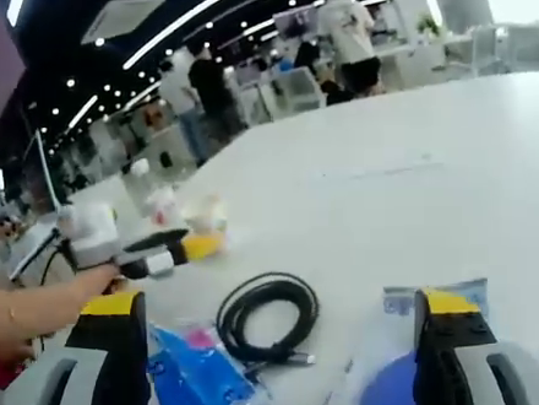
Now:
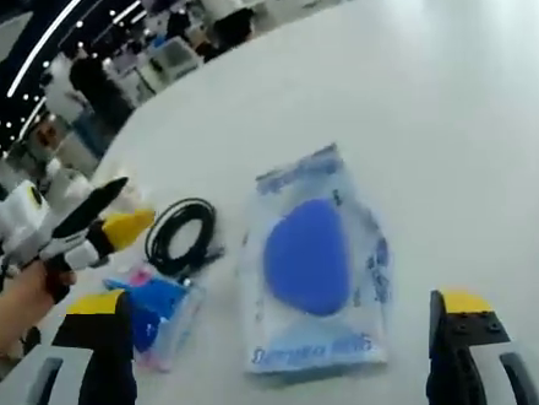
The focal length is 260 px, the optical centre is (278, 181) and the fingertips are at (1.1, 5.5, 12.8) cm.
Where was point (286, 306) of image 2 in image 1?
out of view
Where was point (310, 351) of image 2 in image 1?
out of view
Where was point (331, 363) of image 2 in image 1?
out of view
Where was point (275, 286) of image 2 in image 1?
out of view
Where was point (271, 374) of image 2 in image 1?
out of view
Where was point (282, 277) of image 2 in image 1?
out of view
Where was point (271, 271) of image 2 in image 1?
out of view
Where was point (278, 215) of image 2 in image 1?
[396, 349]
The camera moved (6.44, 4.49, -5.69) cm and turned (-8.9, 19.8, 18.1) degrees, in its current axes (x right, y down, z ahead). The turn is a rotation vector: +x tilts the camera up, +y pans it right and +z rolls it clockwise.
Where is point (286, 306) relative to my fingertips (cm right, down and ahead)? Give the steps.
Match in image 1: out of view, so can't triangulate
Estimated depth ≈ 19.5 cm
Right of the camera ≈ 0.7 cm
Down from the camera ≈ 10.2 cm
From the fingertips = (right, down, depth) - fingertips = (0.7, 10.2, 19.5) - (1.1, 5.5, 12.8) = (-0.4, 4.7, 6.7) cm
Would the fingertips close on that exact spot? no
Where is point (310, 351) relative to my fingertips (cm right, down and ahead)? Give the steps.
Match in image 1: out of view, so can't triangulate
Estimated depth ≈ 15.5 cm
Right of the camera ≈ 2.3 cm
Down from the camera ≈ 12.1 cm
From the fingertips = (right, down, depth) - fingertips = (2.3, 12.1, 15.5) - (1.1, 5.5, 12.8) = (1.2, 6.6, 2.7) cm
Would the fingertips close on that exact spot? no
